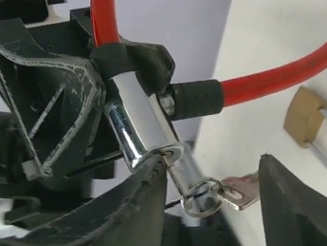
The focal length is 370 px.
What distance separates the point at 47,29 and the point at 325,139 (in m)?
0.28

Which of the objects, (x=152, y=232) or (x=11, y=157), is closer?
(x=152, y=232)

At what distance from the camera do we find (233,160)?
57.8cm

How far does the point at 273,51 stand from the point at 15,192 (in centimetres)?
35.7

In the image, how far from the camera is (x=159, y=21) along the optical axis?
2.441 ft

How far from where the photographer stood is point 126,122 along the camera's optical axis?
0.511 feet

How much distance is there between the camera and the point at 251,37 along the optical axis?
1.864ft

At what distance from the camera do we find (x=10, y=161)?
0.29 m

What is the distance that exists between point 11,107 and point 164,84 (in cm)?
11.1

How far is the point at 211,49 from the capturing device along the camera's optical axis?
784 millimetres

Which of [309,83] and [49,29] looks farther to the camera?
[309,83]

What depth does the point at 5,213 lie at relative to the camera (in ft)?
1.21

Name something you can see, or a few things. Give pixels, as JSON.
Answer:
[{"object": "wire ring", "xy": [185, 203]}]

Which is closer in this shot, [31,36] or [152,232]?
[152,232]

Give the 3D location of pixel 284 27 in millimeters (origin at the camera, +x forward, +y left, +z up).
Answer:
(474, -161, 127)

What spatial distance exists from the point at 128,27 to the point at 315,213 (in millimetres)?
696

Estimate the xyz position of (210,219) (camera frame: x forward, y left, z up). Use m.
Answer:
(0.617, -0.079, -0.162)

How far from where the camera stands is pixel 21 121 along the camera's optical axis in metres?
0.21
